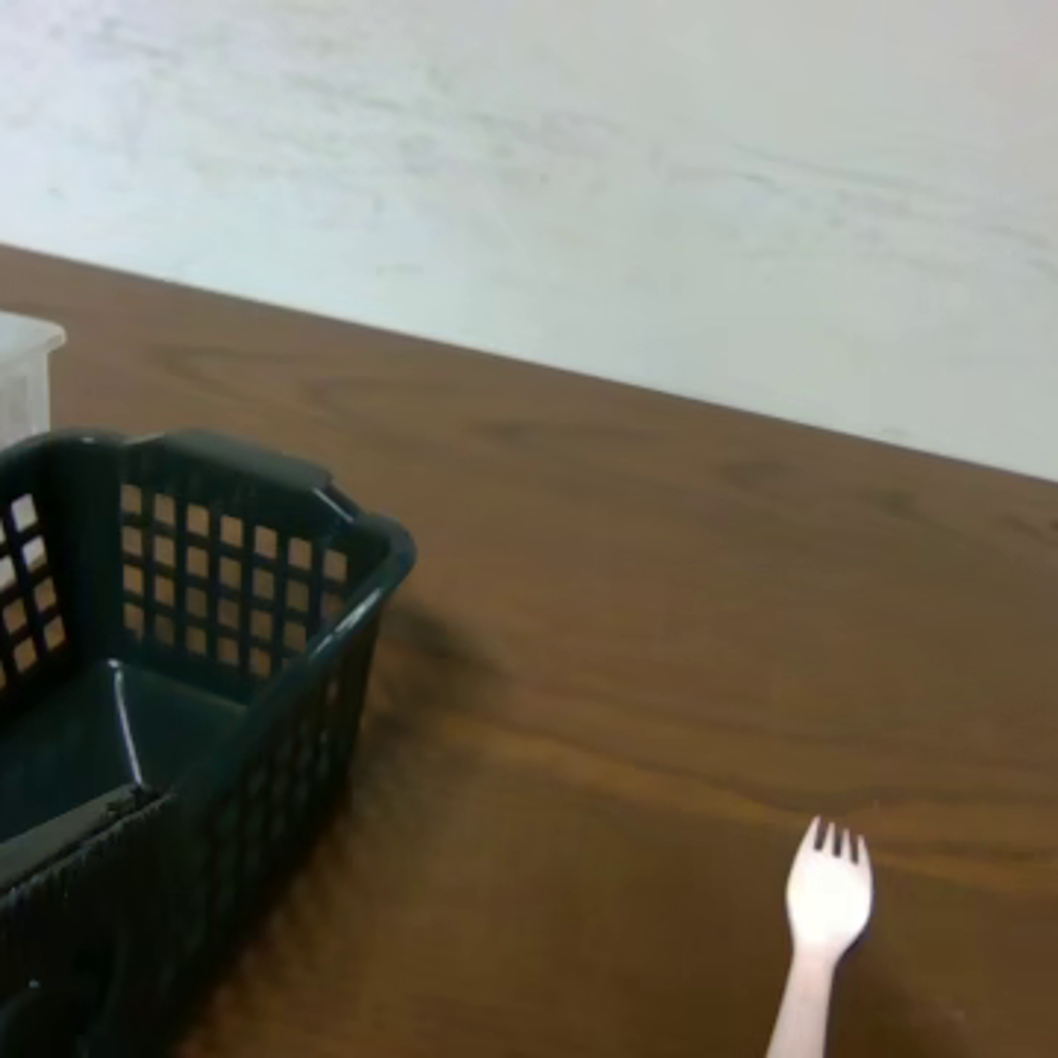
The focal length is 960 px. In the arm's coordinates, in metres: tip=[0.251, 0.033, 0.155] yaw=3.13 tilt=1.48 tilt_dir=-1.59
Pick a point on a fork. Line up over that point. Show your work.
Fork: pixel (827, 886)
Spot straight below the gripper: below the picture
Offset right in the picture ≈ 0.081 m
Offset up in the picture ≈ 0.140 m
Picture right, in the arm's axes = (cos(yaw), sin(yaw)) = (cos(3.13), sin(3.13)) = (-1.000, 0.012)
Picture up, in the arm's axes = (-sin(yaw), cos(yaw)) = (-0.012, -1.000)
Move = offset right × picture right + offset up × picture up = 0.081 × (-1.000, 0.012) + 0.140 × (-0.012, -1.000) = (-0.083, -0.139) m
Goal = tip + move = (0.251, 0.033) + (-0.083, -0.139) = (0.168, -0.106) m
Length of the move = √((-0.083)² + (-0.139)²) = 0.162 m
Already lined up (within 0.02 m)? 0.162 ≥ 0.02, so no
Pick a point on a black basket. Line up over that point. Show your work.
Black basket: pixel (30, 695)
Spot straight below the gripper: below the picture
Offset right in the picture ≈ -0.179 m
Offset up in the picture ≈ 0.175 m
Picture right, in the arm's axes = (cos(yaw), sin(yaw)) = (cos(3.13), sin(3.13)) = (-1.000, 0.012)
Picture up, in the arm's axes = (-sin(yaw), cos(yaw)) = (-0.012, -1.000)
Move = offset right × picture right + offset up × picture up = -0.179 × (-1.000, 0.012) + 0.175 × (-0.012, -1.000) = (0.177, -0.177) m
Goal = tip + move = (0.251, 0.033) + (0.177, -0.177) = (0.428, -0.144) m
Length of the move = √(0.177² + (-0.177)²) = 0.250 m
Already lined up (within 0.02 m)? 0.250 ≥ 0.02, so no
